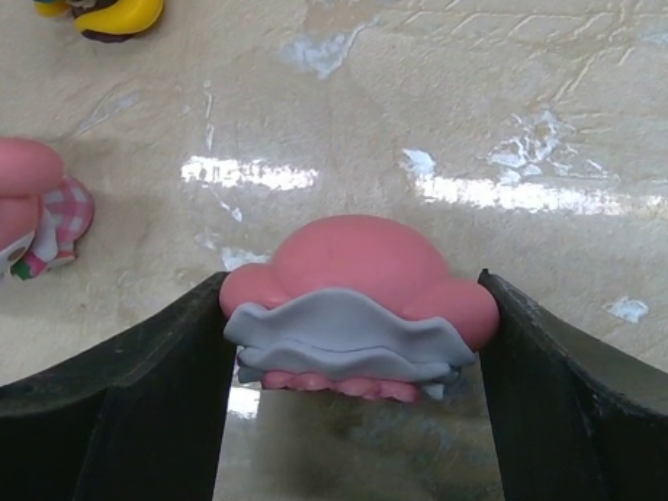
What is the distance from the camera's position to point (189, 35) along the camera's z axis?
0.597 feet

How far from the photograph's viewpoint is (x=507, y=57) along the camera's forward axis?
16.2cm

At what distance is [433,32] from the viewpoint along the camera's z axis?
0.548 ft

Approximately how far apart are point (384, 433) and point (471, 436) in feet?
0.078

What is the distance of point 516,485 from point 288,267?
0.063 meters

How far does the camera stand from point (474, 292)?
11.5cm

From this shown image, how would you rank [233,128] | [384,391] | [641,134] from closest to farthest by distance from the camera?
[384,391], [641,134], [233,128]

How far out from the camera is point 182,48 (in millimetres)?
182

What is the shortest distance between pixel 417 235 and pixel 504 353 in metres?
0.031

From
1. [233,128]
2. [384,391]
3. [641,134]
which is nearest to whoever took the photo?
[384,391]

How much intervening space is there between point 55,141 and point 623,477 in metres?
0.184

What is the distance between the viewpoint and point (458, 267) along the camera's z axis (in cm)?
16.0

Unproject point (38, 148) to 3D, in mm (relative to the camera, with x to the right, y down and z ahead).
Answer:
(-74, -26, 146)

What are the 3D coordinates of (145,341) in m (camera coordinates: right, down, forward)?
(-0.032, 0.016, 0.101)

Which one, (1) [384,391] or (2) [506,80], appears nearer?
(1) [384,391]

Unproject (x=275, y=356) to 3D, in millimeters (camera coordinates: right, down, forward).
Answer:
(-11, 20, 112)

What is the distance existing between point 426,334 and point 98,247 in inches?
4.64

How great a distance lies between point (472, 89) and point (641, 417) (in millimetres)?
122

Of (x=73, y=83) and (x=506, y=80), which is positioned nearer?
(x=506, y=80)

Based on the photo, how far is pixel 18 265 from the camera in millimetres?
161

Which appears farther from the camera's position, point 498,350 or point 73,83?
point 73,83

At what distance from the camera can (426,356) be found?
0.110m

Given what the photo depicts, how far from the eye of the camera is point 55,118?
18.8 centimetres
